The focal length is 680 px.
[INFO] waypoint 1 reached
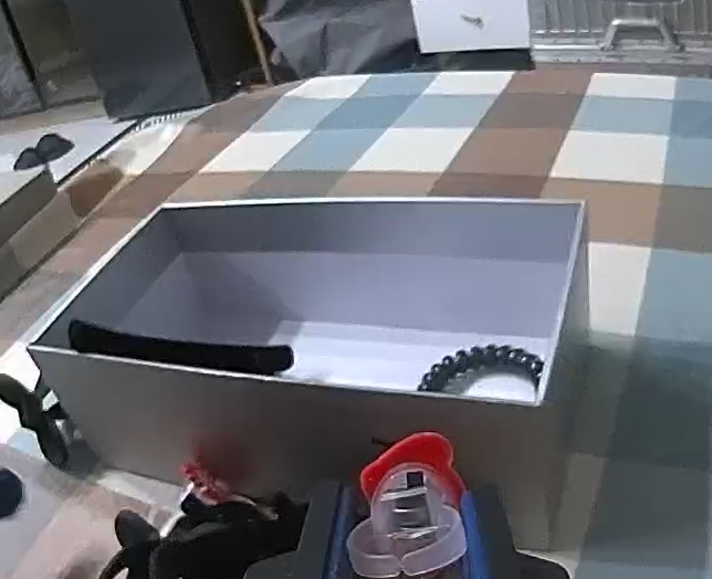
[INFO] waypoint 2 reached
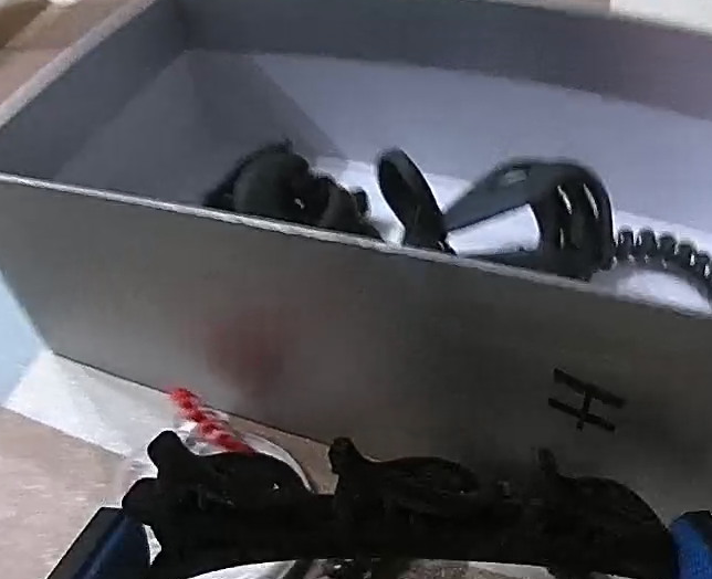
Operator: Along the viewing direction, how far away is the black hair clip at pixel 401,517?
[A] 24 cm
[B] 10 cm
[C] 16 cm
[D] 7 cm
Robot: B
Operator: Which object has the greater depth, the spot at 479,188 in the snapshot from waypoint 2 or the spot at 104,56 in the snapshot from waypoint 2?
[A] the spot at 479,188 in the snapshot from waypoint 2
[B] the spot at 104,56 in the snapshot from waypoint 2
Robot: B
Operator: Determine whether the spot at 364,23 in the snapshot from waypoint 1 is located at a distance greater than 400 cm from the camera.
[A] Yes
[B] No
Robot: B
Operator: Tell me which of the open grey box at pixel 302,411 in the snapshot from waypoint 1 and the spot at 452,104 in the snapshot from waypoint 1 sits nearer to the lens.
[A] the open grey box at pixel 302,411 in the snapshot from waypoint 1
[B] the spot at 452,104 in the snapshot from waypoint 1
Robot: A
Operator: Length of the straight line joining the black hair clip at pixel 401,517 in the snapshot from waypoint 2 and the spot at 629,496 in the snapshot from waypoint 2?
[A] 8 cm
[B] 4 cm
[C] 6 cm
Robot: B
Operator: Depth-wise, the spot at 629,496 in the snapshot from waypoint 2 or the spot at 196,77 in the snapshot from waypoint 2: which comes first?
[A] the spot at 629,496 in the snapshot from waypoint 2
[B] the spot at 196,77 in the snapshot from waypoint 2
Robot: A
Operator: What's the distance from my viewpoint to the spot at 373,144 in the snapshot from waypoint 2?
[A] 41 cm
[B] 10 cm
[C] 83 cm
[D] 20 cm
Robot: D
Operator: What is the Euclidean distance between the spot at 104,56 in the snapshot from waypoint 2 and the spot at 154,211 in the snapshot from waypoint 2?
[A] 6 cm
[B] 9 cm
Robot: B
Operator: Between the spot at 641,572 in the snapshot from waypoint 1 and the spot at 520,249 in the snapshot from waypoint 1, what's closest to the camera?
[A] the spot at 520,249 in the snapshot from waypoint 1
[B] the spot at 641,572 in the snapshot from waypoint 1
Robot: B
